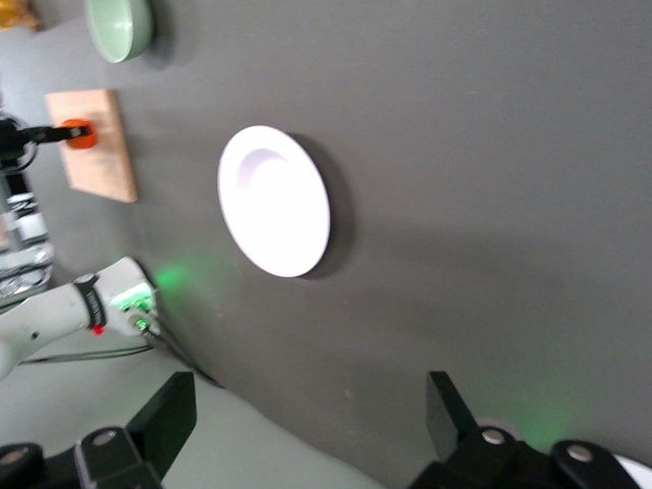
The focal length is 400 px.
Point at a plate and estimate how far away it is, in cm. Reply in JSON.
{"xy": [275, 206], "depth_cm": 59.1}
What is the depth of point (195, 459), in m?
0.744
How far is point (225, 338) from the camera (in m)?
0.835
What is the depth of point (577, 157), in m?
0.344
